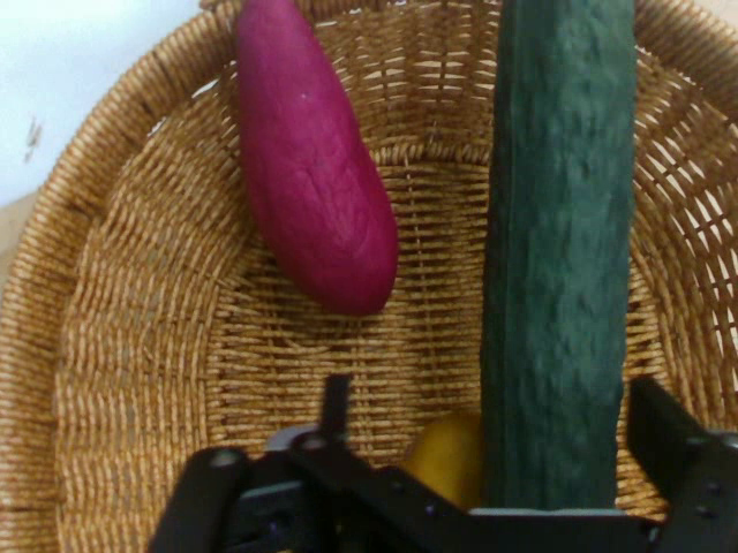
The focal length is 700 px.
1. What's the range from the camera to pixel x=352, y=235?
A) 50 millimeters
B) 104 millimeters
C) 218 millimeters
C
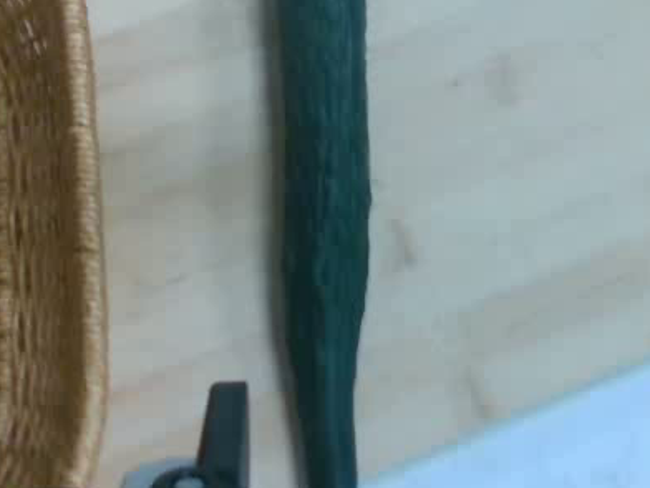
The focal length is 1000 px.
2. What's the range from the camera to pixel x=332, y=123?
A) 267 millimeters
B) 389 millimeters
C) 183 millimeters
B
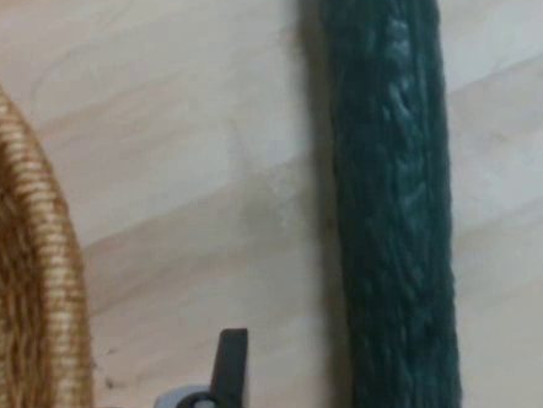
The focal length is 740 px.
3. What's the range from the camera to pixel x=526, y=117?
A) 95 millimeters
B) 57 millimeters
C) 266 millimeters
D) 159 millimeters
C
